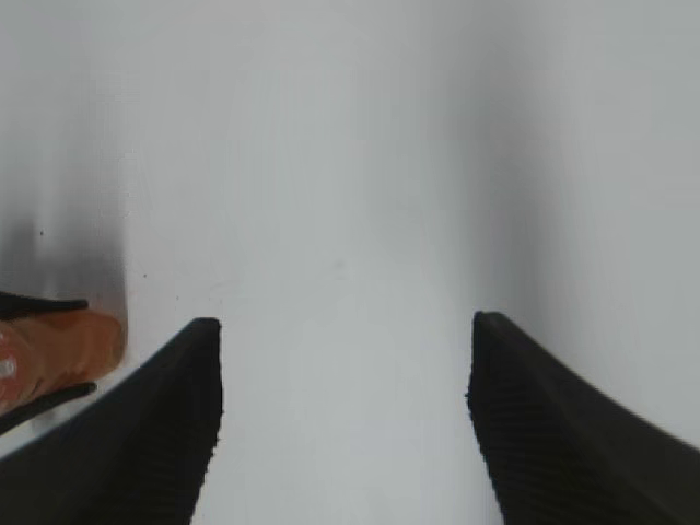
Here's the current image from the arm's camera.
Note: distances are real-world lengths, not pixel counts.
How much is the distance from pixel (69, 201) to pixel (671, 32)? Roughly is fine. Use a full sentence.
The direct distance between pixel (69, 201) and pixel (671, 32) works out to 47 cm.

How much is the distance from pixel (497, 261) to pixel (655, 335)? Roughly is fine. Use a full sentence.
The direct distance between pixel (497, 261) and pixel (655, 335) works out to 11 cm.

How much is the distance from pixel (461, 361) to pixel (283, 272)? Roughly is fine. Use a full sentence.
The direct distance between pixel (461, 361) and pixel (283, 272) works out to 15 cm.

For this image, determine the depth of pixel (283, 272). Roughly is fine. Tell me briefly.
The distance between the lens and pixel (283, 272) is 41 cm.

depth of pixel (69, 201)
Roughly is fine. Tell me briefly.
Pixel (69, 201) appears at a camera distance of 44 cm.

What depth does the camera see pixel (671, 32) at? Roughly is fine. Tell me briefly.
Measured from the camera, pixel (671, 32) is 37 cm away.

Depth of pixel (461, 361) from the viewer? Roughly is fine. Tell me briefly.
The camera is separated from pixel (461, 361) by 39 cm.

